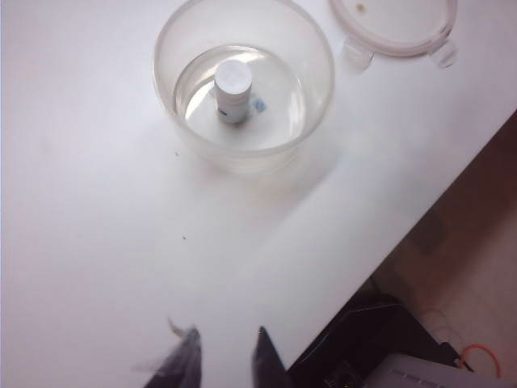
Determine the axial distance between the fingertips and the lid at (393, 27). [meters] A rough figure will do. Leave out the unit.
0.40
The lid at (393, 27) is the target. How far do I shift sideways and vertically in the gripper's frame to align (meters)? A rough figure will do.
right 0.15, up 0.04
